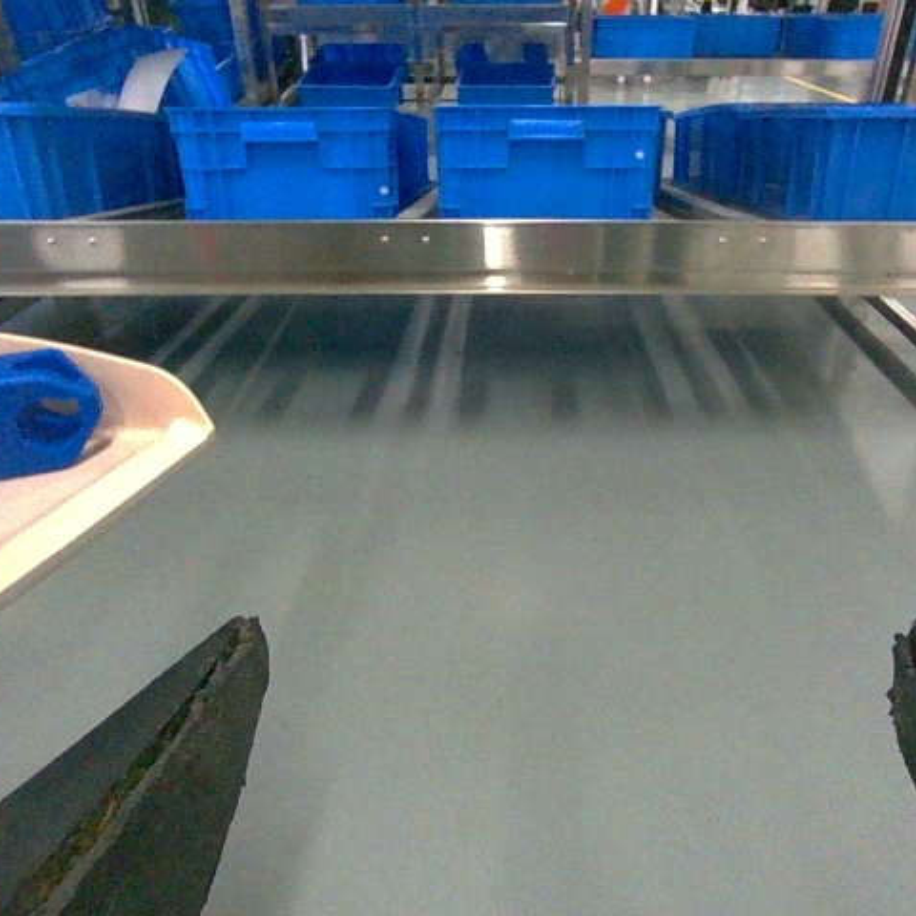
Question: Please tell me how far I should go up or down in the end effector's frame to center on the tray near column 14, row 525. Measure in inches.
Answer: 3.4 inches down

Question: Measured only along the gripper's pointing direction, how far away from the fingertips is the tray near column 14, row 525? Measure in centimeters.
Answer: Approximately 15.2 centimeters

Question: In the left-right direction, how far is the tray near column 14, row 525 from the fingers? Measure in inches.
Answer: 7.6 inches left

